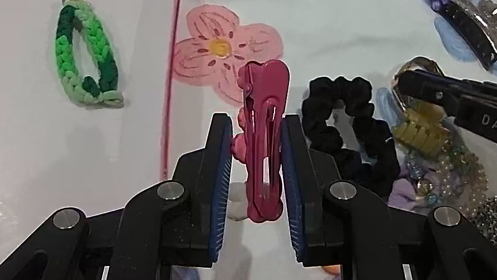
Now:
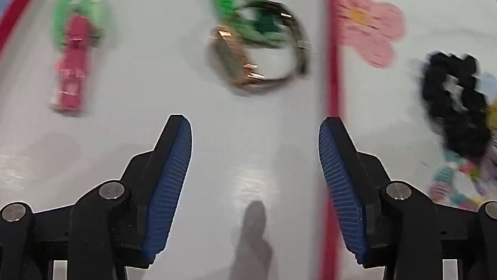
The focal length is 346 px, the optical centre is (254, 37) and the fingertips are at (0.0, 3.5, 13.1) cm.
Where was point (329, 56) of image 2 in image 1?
[166, 105]
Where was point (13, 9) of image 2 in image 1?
out of view
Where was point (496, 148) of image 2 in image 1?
[407, 181]
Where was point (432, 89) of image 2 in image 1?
[313, 125]
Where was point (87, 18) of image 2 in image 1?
out of view
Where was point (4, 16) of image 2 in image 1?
out of view
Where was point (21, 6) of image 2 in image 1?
out of view
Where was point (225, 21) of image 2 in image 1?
[64, 78]
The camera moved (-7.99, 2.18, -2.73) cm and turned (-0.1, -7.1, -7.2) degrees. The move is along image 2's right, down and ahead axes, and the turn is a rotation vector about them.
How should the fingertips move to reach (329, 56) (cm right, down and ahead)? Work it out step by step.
Same point in image 1: (166, 105)
Lens distortion: small
Corrected for the turn = (166, 105) rotated by (0.1, 7.1, 7.2) degrees = (203, 94)
Disparity in x = 203 - 329 = -126 px
Pixels from centre = 203 - 254 = -51 px
Depth = (focal length * move right - pixels from centre * move ahead) / disparity = (346 * (-7.99) - (-51) * (-2.73)) / (-126) = (-2764.54 - 139.23) / (-126) = -2903.77 / (-126) = 23.0 cm
Right of the camera = (x - centre x) * depth / focal length = (329 - 254) * 23.0 / 346 = 5.0 cm
Down from the camera = (y - centre y) * depth / focal length = (56 - 37) * 23.0 / 346 = 1.3 cm
From the fingertips = (right, down, depth) - fingertips = (5.0, 1.3, 23.0) - (0.0, 3.5, 13.1) = (5.0, -2.2, 9.9) cm
Would the fingertips close on that exact spot? no
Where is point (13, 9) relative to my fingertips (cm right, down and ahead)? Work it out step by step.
Same point in image 1: out of view, so can't triangulate
Estimated depth ~ 18.4 cm
Right of the camera ~ -15.7 cm
Down from the camera ~ -1.8 cm
From the fingertips = (right, down, depth) - fingertips = (-15.7, -1.8, 18.4) - (0.0, 3.5, 13.1) = (-15.7, -5.3, 5.3) cm
Would the fingertips close on that exact spot? no
